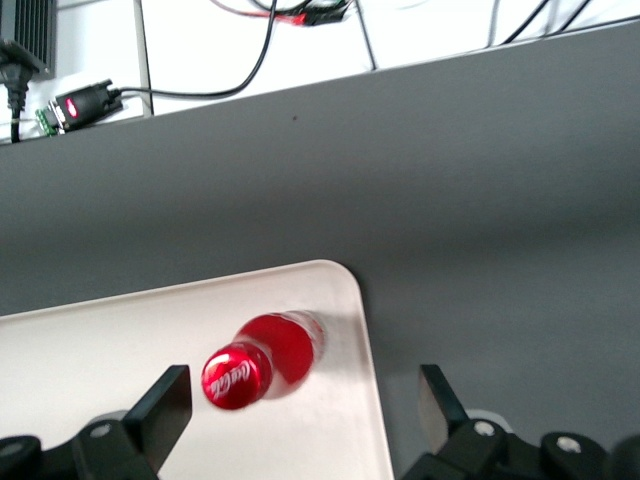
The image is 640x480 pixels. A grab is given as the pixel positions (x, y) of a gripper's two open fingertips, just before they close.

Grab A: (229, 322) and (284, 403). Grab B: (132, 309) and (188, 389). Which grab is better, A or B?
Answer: A

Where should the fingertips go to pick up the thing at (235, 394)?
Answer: [[233, 317], [288, 404]]

